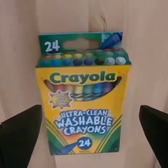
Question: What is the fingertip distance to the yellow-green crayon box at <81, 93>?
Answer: roughly 15 mm

